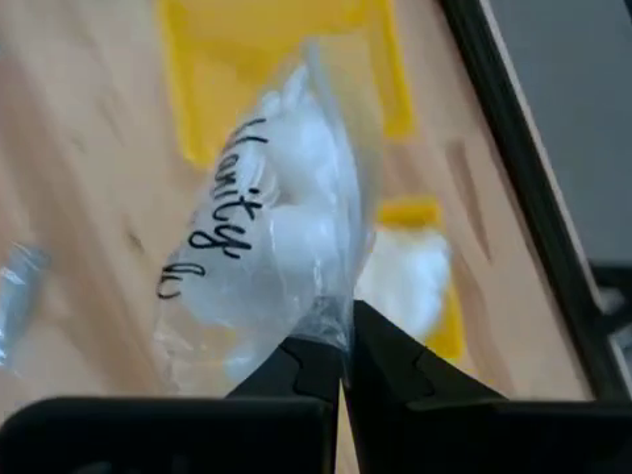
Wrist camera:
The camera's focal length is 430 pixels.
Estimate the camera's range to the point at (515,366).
0.365 m
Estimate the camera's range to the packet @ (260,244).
0.106 m
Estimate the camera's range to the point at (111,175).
0.292 m
